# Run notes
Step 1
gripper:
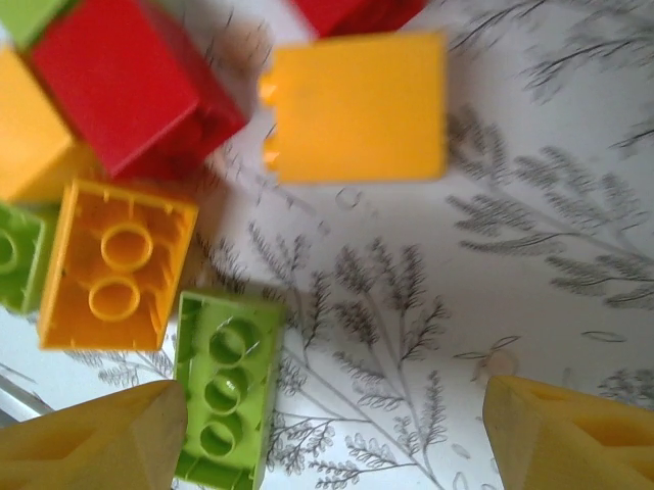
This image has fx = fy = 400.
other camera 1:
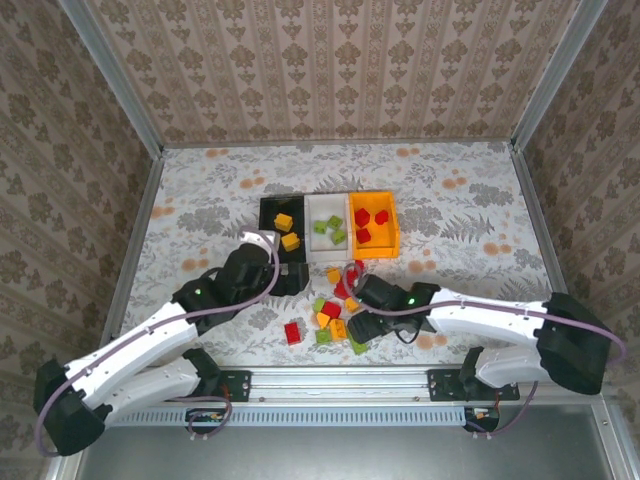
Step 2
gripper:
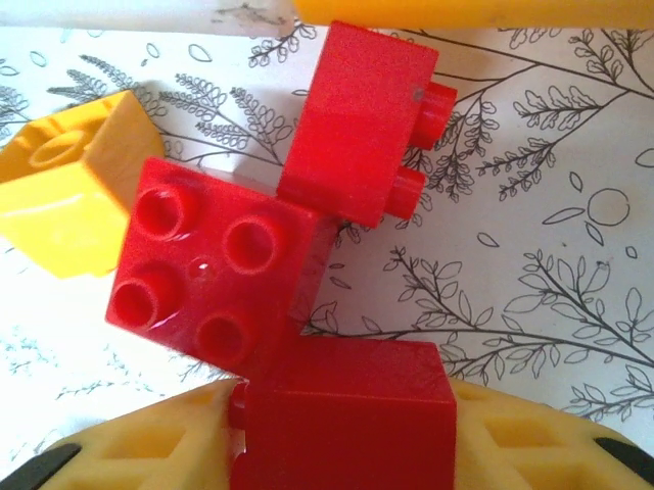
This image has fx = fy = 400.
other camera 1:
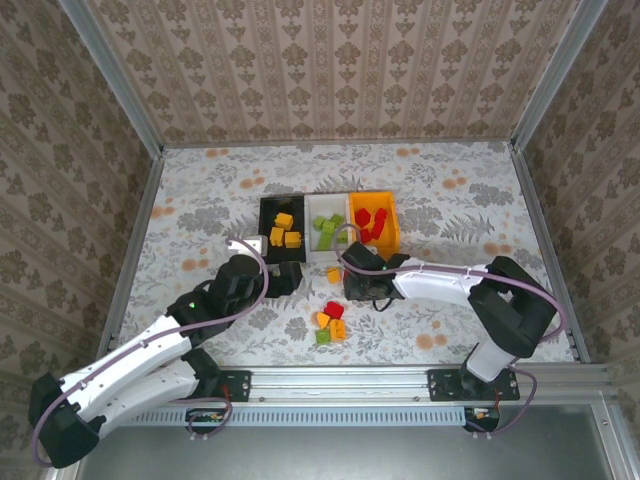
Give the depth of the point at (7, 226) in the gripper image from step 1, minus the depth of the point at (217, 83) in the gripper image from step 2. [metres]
0.024

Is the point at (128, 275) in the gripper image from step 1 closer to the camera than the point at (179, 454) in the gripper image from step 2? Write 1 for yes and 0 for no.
0

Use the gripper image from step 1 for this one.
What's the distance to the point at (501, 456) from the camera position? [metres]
0.086

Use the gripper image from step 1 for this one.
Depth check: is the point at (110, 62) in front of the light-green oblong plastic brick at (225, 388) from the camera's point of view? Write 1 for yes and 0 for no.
1

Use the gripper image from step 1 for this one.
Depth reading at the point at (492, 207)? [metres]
0.116

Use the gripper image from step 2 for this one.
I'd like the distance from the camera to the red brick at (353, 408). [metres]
0.072

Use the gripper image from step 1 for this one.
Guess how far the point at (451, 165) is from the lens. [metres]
0.117

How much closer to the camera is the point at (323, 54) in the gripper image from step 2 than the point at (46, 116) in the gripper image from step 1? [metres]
0.035

